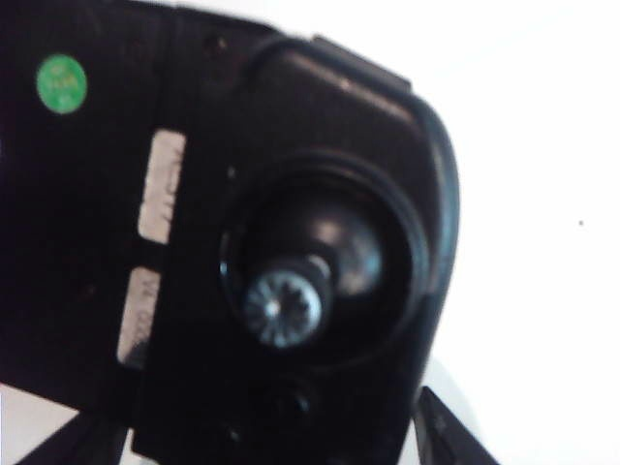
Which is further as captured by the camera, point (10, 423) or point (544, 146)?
point (10, 423)

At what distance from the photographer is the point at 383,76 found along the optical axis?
2.49 inches

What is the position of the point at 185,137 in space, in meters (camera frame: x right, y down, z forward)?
(-0.020, -0.014, 0.068)

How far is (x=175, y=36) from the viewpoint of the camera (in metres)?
0.066

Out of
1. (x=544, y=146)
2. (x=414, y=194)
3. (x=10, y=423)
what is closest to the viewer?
(x=414, y=194)

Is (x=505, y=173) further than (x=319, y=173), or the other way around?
(x=505, y=173)

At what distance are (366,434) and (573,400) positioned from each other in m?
0.066

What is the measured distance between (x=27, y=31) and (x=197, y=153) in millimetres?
36

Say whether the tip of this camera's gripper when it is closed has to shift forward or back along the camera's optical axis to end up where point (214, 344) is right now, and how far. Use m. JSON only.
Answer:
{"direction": "back", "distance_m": 0.027}

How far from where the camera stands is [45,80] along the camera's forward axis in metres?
0.072

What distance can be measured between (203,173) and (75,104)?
0.026 m

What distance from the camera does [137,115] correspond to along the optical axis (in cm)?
7.0

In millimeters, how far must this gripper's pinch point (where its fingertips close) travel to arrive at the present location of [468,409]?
50

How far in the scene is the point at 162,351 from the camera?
0.071 m

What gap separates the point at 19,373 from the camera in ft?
0.269

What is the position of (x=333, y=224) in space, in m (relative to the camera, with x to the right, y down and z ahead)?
(0.003, -0.001, 0.063)

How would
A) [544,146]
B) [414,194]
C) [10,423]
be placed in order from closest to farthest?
[414,194] < [544,146] < [10,423]

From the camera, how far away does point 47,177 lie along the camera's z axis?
0.075 metres

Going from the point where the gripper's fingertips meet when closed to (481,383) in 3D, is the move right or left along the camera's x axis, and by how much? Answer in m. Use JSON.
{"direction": "right", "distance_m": 0.049}

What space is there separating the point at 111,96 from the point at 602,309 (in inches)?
4.24

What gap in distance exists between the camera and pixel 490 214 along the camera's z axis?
96 mm

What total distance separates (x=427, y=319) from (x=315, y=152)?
3.0 centimetres

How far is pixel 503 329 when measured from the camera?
0.338 ft

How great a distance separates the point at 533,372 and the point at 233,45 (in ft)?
0.318

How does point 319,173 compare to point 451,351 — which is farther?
point 451,351

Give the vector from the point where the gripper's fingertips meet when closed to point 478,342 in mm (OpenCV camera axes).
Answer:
(48, -11, 9)

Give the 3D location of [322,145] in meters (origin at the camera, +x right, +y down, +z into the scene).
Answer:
(0.001, -0.012, 0.063)
